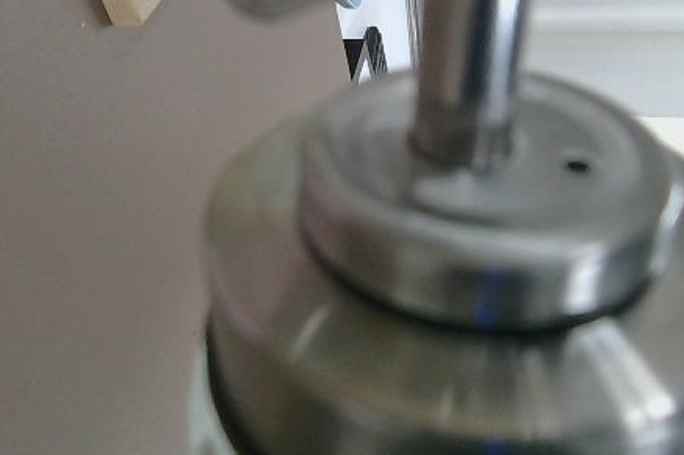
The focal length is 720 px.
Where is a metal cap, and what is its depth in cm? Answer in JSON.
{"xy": [547, 240], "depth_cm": 10.8}
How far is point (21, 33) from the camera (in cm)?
30.3
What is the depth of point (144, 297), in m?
0.399
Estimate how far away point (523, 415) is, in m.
0.101
